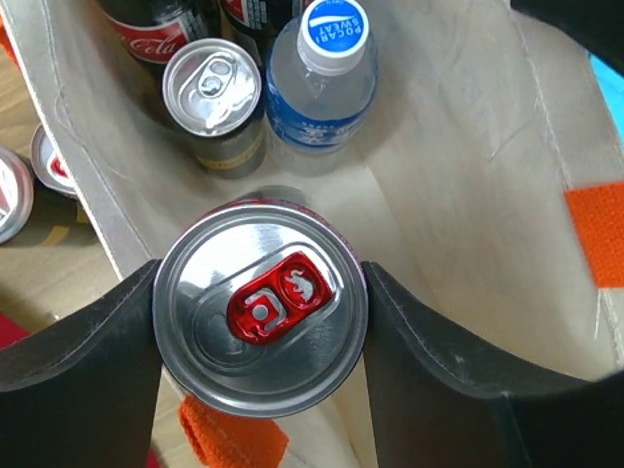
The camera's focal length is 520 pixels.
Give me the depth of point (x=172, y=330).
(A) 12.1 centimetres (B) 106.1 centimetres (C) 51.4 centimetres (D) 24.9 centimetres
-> A
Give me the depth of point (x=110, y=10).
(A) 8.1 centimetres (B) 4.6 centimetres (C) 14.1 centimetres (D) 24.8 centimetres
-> D
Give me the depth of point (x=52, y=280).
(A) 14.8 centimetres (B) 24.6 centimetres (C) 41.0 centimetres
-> C
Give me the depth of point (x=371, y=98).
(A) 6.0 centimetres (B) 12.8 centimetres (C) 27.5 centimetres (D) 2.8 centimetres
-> C
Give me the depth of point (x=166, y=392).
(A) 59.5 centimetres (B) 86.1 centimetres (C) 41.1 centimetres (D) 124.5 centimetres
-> C
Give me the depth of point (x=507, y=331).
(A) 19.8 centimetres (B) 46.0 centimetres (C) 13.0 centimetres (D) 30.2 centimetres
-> D
